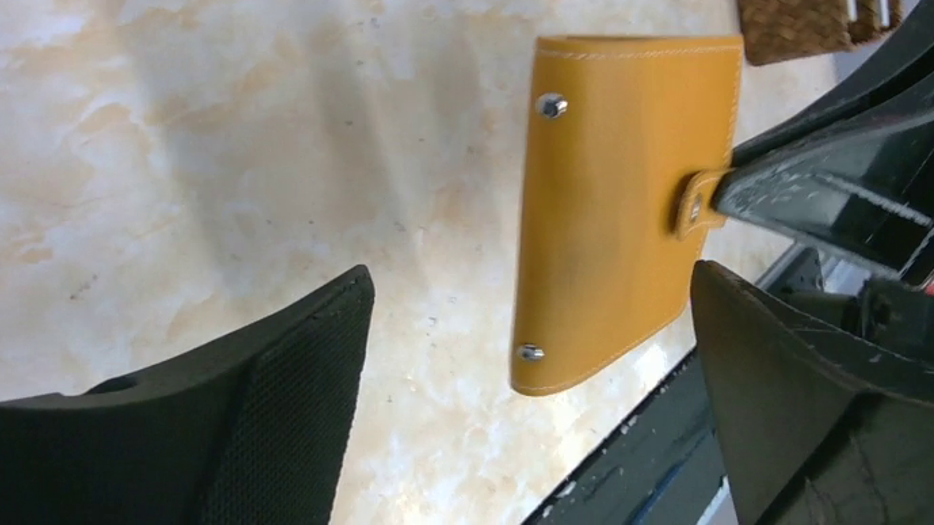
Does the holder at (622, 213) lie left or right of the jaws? The answer is right.
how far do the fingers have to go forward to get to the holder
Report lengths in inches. The holder is 0.9 inches ahead.
